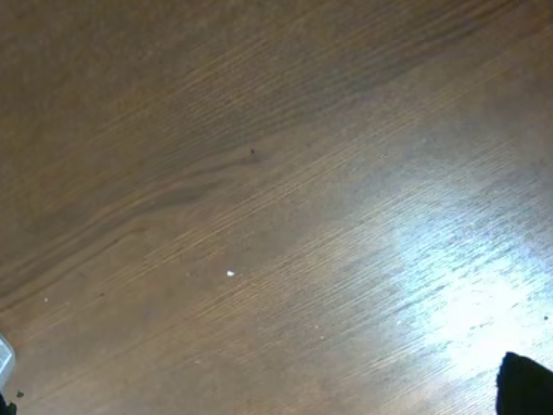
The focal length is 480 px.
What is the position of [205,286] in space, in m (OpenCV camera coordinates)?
(-0.051, 0.057, 0.343)

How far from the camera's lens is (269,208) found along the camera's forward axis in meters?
0.338

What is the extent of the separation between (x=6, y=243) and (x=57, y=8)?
0.520ft

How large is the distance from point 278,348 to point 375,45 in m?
0.225

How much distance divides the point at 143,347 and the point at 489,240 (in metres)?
0.266

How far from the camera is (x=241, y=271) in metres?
0.345

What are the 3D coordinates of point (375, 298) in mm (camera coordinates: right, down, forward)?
(72, 67, 366)

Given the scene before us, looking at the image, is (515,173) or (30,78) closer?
(30,78)

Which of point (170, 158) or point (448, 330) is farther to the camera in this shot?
point (448, 330)

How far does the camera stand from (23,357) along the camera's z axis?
333 millimetres

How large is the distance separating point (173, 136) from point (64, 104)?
72mm

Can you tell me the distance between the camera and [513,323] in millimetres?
389

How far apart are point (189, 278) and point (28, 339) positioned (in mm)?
125

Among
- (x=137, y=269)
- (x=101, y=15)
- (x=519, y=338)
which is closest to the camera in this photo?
(x=101, y=15)

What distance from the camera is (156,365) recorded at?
351 millimetres

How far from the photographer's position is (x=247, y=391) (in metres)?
0.368

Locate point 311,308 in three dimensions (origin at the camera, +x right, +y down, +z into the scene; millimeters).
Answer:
(25, 75, 360)

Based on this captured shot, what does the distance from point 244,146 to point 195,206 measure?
5.3 cm

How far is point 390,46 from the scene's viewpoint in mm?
326

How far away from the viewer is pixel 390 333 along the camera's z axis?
1.230 feet

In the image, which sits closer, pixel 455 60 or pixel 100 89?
pixel 100 89

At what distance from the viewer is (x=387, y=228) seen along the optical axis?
0.355 metres

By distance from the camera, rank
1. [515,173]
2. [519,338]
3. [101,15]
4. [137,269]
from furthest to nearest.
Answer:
1. [519,338]
2. [515,173]
3. [137,269]
4. [101,15]
